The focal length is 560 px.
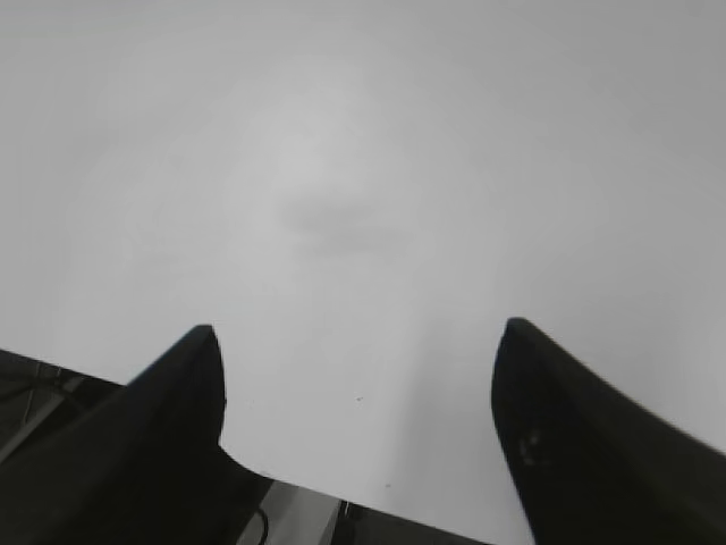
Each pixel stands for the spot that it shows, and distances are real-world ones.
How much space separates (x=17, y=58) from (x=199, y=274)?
0.156m

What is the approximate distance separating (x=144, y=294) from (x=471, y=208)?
179 mm

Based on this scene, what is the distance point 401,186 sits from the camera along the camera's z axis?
288 mm

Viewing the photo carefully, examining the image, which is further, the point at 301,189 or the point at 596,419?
the point at 301,189

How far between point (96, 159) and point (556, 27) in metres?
0.249

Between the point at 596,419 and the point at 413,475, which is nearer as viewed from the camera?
the point at 596,419

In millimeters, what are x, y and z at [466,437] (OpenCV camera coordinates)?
(51, 94, 282)

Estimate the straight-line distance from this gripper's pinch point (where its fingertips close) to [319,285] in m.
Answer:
0.172

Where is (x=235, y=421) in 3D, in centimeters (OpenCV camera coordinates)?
(-6.8, 8.9, 29.3)

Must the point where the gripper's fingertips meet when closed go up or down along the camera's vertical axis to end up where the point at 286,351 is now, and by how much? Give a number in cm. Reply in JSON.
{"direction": "down", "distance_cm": 2.7}

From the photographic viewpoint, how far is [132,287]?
0.300 m

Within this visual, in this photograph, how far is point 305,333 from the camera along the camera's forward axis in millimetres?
291

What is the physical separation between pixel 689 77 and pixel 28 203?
13.70 inches

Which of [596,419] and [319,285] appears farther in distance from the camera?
[319,285]

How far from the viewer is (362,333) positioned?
28.8 centimetres

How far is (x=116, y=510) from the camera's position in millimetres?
72

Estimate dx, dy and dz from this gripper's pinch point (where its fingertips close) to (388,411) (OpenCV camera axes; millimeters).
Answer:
(13, 57, 165)

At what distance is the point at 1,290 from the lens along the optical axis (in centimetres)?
30.6

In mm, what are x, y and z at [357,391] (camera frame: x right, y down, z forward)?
(-4, 72, 288)

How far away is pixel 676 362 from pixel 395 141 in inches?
6.95

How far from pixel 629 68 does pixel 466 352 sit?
16.2 cm

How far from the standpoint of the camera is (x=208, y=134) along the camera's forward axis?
29.7cm

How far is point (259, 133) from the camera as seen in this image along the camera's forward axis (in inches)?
11.60

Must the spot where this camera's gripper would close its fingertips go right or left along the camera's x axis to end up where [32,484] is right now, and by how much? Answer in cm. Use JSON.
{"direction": "left", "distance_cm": 3.9}

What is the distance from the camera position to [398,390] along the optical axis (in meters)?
0.286
